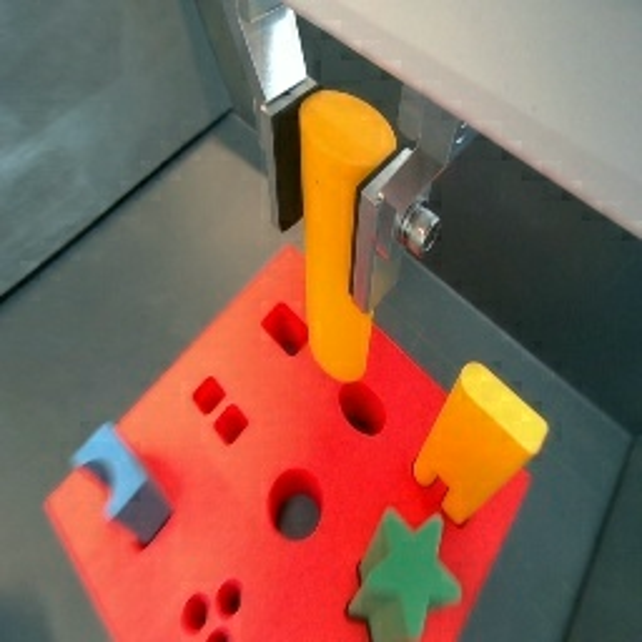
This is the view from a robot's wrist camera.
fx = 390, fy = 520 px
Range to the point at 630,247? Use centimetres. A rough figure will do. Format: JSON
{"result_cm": 26}

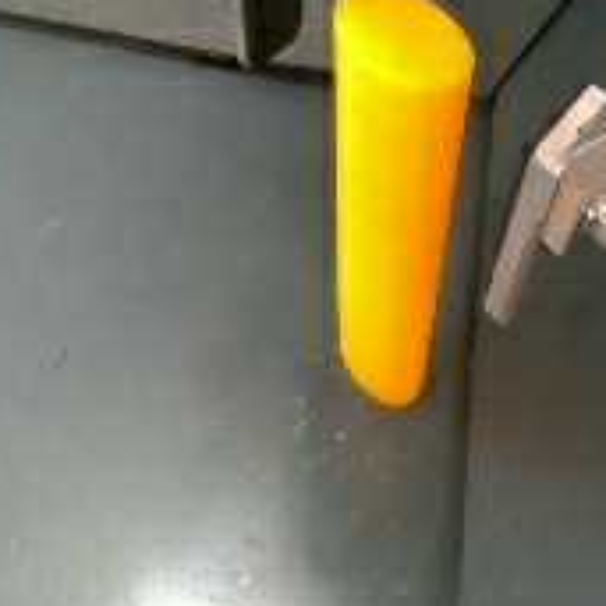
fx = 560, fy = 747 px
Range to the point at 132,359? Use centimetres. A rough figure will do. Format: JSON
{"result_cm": 20}

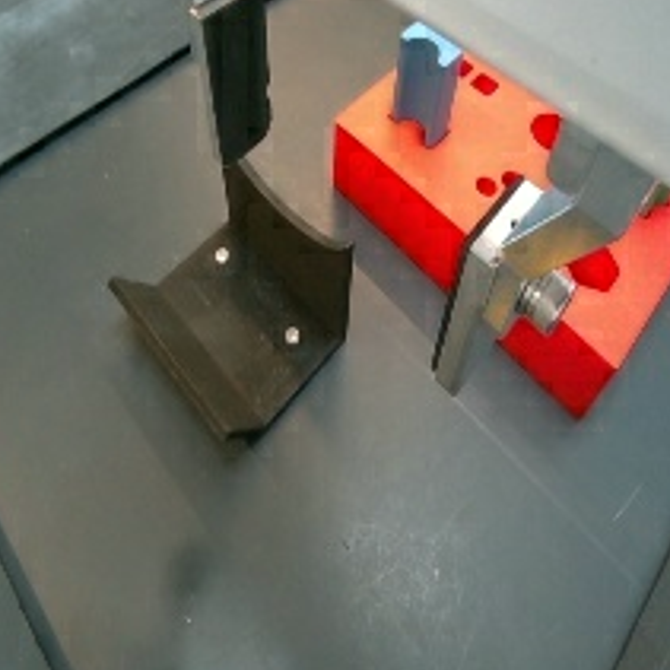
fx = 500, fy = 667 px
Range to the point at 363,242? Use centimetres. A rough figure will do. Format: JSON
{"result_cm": 39}

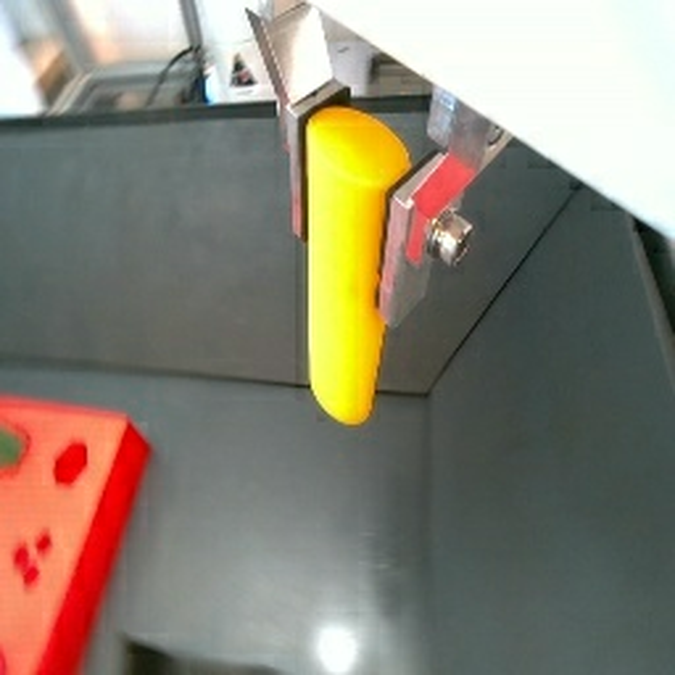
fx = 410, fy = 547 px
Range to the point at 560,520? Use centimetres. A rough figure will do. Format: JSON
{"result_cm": 28}

